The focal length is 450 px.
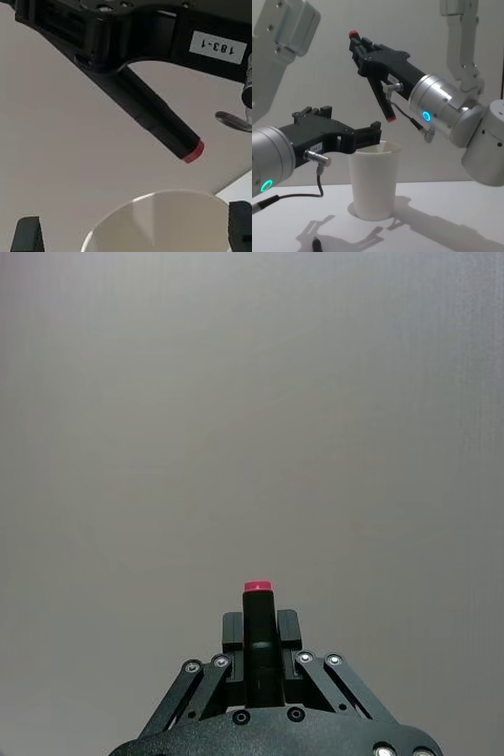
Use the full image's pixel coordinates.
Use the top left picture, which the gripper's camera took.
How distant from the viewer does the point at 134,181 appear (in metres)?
0.418

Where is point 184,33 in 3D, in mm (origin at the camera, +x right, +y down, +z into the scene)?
(22, -35, 169)

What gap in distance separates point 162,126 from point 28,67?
0.169 metres

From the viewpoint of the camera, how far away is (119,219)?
285mm

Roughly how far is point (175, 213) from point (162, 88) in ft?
0.503

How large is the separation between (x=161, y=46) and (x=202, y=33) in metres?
0.017

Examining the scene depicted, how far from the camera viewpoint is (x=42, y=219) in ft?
1.240

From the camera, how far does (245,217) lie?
0.175 meters

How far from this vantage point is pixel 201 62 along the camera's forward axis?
6.90 inches

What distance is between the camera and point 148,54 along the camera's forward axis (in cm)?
17.6

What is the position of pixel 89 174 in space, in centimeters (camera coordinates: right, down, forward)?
(-3.1, 4.1, 39.2)

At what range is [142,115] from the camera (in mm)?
201

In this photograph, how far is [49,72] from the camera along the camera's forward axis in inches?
13.88

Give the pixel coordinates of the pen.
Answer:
[144,111]
